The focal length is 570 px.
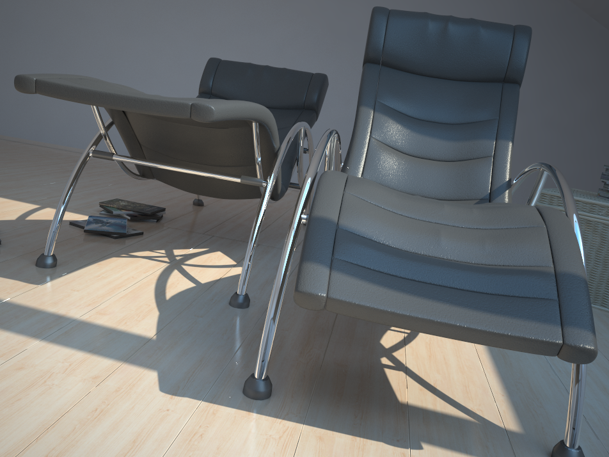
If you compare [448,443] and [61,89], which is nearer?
[448,443]

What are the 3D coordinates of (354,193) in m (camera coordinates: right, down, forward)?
(0.14, -0.10, 1.56)

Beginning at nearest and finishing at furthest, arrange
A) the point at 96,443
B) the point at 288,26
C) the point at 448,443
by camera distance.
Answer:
the point at 96,443 → the point at 448,443 → the point at 288,26

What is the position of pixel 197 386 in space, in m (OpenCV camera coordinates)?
(-0.27, 0.40, 1.43)

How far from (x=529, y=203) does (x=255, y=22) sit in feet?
12.0

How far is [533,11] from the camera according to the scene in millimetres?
4696

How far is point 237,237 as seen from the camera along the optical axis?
3066 millimetres

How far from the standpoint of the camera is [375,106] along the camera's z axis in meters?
2.50

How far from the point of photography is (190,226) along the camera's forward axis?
3163 millimetres

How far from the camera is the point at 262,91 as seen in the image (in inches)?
131

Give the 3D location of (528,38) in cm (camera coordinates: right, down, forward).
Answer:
(100, -85, 254)

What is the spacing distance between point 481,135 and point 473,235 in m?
1.09

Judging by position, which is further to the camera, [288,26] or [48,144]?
[48,144]

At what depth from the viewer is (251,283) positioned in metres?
2.32

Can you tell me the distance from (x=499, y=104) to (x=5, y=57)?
16.1 feet

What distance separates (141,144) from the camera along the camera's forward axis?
2497 mm

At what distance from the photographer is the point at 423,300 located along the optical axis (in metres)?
1.22

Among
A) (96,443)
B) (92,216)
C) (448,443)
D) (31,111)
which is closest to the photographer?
(96,443)

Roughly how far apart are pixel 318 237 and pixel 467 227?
44 cm

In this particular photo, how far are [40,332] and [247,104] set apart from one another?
0.93 m

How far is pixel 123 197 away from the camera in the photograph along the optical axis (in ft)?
12.1

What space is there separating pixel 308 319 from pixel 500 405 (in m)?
0.71

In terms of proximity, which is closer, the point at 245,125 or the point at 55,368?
the point at 55,368
